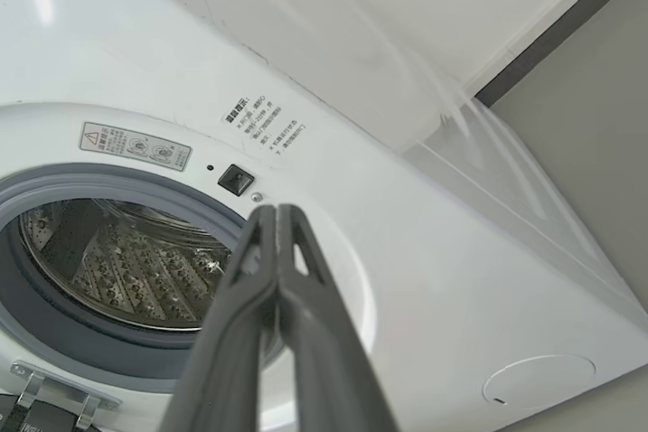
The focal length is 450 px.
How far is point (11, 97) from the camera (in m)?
0.301
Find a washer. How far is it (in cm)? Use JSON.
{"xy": [87, 79], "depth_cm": 28.8}
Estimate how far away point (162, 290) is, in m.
0.824
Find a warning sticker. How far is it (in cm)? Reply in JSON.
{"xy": [111, 140], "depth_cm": 33.9}
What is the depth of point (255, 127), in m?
0.302
